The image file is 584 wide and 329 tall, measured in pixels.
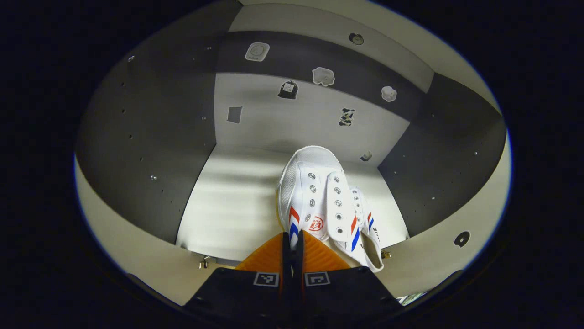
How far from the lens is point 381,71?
0.673 ft

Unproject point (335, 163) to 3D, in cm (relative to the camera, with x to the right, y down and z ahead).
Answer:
(5.9, -0.4, 19.0)

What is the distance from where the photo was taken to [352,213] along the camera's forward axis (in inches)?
5.73

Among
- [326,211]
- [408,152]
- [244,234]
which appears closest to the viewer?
[326,211]

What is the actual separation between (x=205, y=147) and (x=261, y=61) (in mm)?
231

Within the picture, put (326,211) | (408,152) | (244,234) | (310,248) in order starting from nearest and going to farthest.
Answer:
(310,248)
(326,211)
(244,234)
(408,152)

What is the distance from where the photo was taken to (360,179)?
36.8 cm

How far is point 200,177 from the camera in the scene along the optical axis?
0.839 feet

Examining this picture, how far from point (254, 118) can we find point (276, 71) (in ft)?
0.41

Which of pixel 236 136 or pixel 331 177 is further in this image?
pixel 236 136

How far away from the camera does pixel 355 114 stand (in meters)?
0.30

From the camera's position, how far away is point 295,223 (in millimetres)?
129

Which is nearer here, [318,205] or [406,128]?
[318,205]

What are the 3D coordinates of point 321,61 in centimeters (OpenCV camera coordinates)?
(5.7, -22.4, 20.5)

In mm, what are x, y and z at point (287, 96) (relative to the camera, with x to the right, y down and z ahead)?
(-8, -160, 266)

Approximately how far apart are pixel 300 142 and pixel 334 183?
0.701 feet

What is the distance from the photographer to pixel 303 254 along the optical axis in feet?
0.29

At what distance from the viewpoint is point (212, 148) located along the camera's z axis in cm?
32.0

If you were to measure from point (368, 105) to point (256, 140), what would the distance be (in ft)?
0.94

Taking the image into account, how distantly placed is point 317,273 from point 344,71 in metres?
0.34

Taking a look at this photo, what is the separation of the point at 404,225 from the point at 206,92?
566mm

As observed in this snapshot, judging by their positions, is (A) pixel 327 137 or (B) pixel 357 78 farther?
(A) pixel 327 137

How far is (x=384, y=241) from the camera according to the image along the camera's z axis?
231 millimetres
